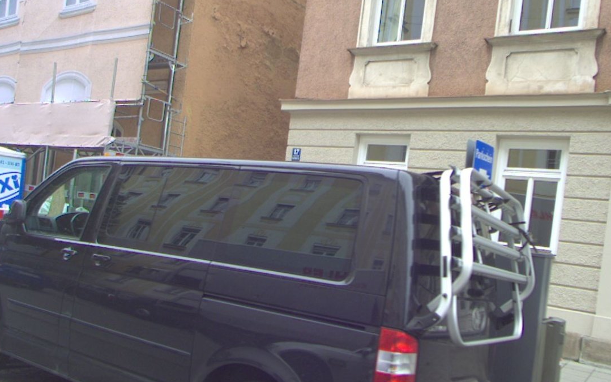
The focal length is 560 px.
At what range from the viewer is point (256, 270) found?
2.95m

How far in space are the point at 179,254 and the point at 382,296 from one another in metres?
1.37

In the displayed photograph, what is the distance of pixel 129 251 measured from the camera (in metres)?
3.74

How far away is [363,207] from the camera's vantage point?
286cm

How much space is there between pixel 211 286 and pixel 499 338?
2.19 metres

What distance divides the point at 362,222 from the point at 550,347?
226cm

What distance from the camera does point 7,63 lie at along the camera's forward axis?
15457 millimetres

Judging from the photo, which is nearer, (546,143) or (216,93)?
(546,143)

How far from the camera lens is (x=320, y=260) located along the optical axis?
2.81 metres

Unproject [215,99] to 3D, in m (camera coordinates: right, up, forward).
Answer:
(-2.25, 2.18, 14.17)

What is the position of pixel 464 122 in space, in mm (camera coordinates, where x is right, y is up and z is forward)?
(2665, 1091, 9428)

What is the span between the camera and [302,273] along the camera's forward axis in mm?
2854

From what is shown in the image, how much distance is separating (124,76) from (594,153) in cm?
949

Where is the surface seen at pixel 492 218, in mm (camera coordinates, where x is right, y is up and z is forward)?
(1095, -155, 3245)

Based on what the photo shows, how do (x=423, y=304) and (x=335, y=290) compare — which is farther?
(x=335, y=290)

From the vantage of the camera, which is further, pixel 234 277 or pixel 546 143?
pixel 546 143

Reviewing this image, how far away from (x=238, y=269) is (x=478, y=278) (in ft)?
4.19

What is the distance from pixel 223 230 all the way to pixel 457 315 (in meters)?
1.49

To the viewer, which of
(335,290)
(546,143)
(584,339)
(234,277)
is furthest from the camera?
(546,143)

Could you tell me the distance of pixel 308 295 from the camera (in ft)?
9.55

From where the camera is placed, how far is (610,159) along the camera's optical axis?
26.7 ft

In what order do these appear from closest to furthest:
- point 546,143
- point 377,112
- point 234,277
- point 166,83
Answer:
point 234,277
point 546,143
point 377,112
point 166,83

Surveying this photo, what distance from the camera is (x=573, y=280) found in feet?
26.9
